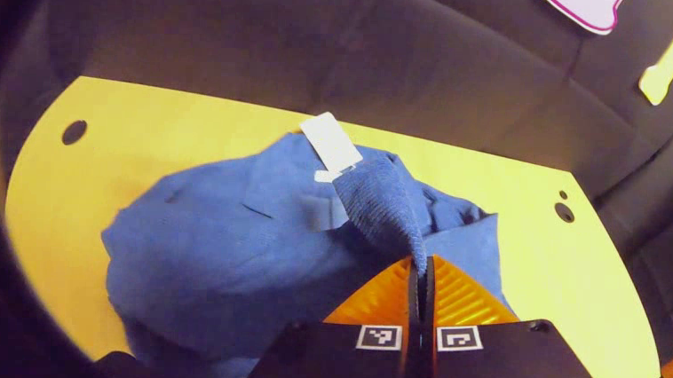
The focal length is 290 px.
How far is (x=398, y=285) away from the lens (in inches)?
4.53

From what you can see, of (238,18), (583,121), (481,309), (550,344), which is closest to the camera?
(550,344)

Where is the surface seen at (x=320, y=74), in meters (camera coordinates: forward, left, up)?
(0.337, 0.027, 0.164)

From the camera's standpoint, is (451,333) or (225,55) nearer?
(451,333)

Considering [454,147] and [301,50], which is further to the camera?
[454,147]

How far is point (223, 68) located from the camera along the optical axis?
331 millimetres

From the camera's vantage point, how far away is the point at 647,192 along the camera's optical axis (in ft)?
1.40

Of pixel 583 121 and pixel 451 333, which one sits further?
pixel 583 121

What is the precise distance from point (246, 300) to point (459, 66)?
1.242 feet

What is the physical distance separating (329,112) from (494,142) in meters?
0.29

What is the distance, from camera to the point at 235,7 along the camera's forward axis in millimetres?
251

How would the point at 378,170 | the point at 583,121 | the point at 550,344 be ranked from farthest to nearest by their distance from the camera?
the point at 583,121 → the point at 378,170 → the point at 550,344

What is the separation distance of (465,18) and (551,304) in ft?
1.50

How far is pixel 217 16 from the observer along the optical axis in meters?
0.26

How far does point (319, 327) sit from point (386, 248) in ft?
0.31

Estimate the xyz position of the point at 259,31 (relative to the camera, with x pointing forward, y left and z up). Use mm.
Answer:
(282, 106, 202)

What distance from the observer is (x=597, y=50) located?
224 mm

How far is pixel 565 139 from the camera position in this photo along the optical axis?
1.309ft

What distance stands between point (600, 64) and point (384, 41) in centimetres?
33.8

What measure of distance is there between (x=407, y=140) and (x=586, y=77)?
31.9 cm

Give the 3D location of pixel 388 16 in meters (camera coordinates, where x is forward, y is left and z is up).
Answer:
(0.256, -0.044, 0.215)

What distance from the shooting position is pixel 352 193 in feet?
0.60

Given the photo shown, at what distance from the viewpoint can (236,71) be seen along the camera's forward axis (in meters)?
0.34
